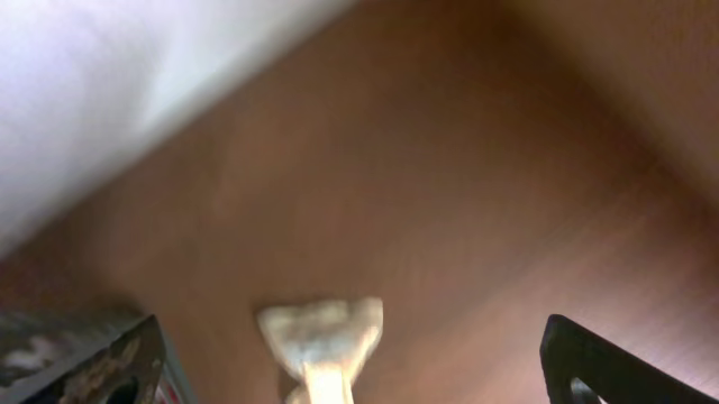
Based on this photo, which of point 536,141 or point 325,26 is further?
point 325,26

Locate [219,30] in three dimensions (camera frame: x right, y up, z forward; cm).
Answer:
(-16.0, 19.9, 42.4)

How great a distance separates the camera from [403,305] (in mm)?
408

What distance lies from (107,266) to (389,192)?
1.231 feet

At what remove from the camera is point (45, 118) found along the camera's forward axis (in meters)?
0.38

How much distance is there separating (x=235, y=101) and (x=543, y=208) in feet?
1.34

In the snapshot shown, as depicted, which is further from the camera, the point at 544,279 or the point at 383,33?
the point at 383,33

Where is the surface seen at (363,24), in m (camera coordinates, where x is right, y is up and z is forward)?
(0.010, 0.237, 0.487)

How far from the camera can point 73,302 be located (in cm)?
46.5

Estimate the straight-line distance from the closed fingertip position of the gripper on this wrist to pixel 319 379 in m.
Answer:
0.28

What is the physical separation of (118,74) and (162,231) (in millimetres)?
192

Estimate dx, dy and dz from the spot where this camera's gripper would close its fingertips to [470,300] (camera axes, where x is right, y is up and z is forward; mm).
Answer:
(125, -74, 305)

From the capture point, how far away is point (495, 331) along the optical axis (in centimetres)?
39.0

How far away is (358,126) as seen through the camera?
45.8 cm

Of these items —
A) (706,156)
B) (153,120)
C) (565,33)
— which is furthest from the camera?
(153,120)

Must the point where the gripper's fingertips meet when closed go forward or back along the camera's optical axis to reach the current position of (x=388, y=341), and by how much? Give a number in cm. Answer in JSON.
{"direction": "forward", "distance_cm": 30.7}

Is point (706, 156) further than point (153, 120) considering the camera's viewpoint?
No

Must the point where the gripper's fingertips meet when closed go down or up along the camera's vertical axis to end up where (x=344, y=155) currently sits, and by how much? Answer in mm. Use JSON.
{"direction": "up", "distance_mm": 91}

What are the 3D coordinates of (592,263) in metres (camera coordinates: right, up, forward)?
(0.255, -0.067, 0.390)

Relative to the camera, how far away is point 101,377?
72 millimetres

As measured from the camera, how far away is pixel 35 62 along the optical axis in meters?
0.33

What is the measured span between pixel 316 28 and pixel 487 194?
316 millimetres

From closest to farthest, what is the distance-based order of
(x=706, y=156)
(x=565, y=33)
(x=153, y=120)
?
(x=706, y=156) → (x=565, y=33) → (x=153, y=120)

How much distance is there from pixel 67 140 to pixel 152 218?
12.8 centimetres

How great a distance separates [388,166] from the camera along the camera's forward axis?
17.42 inches

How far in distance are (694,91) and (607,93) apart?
3.39 inches

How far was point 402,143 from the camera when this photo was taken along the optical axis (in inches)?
17.56
